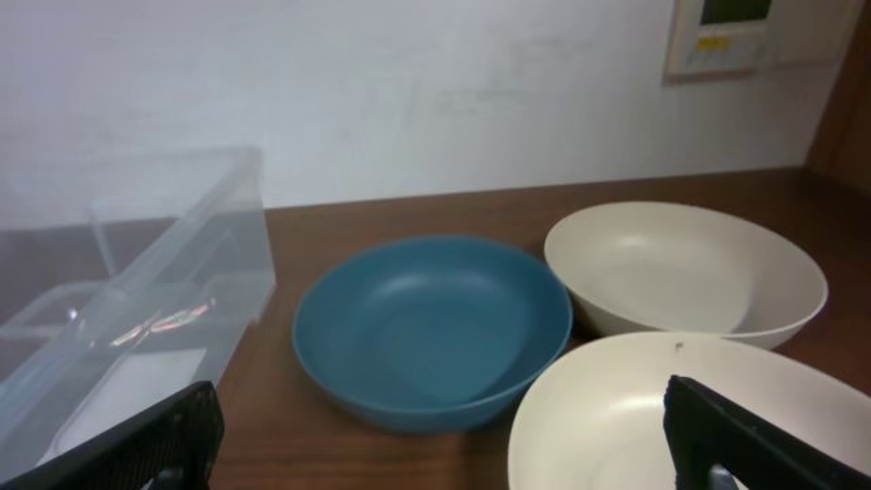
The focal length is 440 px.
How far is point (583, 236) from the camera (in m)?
0.43
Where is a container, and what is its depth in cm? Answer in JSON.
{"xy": [138, 278], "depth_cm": 23.4}
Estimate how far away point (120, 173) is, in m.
0.45
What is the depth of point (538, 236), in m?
0.50
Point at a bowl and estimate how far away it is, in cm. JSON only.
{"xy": [433, 321], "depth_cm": 37.2}
